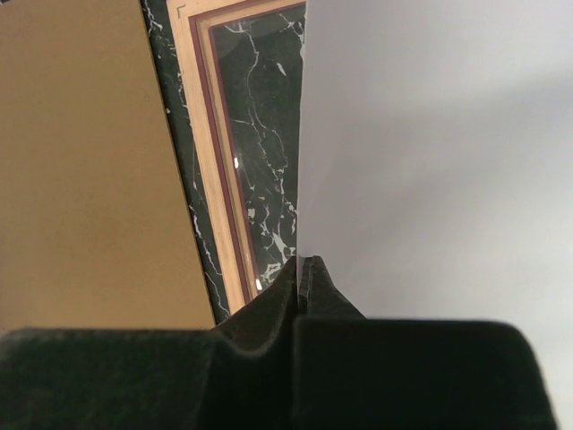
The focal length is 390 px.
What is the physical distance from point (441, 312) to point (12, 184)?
1.351ft

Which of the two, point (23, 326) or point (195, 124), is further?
point (23, 326)

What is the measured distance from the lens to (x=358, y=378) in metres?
0.031

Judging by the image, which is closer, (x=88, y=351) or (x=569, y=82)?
(x=88, y=351)

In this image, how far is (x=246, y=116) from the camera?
11.28 inches

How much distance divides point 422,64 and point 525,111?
0.064 metres

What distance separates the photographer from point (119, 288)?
0.379 m

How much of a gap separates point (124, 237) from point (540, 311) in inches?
13.13

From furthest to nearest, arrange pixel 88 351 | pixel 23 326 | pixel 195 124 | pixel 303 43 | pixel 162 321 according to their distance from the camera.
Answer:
pixel 23 326, pixel 162 321, pixel 195 124, pixel 303 43, pixel 88 351

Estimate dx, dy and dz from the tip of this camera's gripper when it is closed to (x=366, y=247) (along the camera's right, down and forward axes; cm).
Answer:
(4.8, 0.3, 11.0)

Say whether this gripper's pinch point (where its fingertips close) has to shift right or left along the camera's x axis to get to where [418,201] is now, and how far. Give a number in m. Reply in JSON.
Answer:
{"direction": "right", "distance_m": 0.077}

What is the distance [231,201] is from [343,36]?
0.142 metres

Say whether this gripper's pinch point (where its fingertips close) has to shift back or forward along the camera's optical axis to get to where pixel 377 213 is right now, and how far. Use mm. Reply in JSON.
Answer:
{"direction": "forward", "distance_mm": 102}

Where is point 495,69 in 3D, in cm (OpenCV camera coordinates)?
(11.6, -8.1, 20.5)

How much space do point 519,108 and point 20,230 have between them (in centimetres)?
45.7

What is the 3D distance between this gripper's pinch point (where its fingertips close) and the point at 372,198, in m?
0.115

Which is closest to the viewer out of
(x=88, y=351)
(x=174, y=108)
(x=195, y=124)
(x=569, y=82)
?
(x=88, y=351)

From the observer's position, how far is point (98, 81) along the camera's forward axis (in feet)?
1.085

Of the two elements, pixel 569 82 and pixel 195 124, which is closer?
pixel 569 82

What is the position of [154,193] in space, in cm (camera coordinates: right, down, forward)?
(-10.9, -1.8, 33.5)

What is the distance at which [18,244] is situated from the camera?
422 mm

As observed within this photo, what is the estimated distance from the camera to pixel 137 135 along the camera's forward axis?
32.7 centimetres

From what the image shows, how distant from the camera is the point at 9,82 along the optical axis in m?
0.370

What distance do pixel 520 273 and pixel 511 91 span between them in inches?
4.35

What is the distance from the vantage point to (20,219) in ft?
1.349

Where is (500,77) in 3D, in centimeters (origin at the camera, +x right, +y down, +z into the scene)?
(11.9, -7.7, 20.5)

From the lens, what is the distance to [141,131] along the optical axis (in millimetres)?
325
